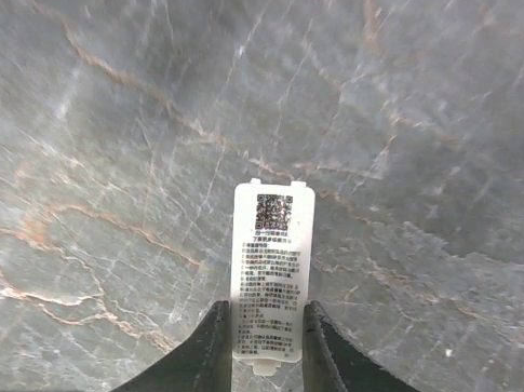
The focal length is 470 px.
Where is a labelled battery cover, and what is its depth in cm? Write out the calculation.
Pixel: (274, 207)
Edges: (263, 375), (275, 184)
Span in pixels = √((275 − 263)² + (375 − 184)²) = 191 px
Actual span ≈ 6.0 cm
Distance from the camera = focal length × actual span ÷ span in pixels = 470 × 6.0 ÷ 191 = 14.8 cm
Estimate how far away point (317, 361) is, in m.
0.101
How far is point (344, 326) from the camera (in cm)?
20.0
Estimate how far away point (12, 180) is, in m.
0.183
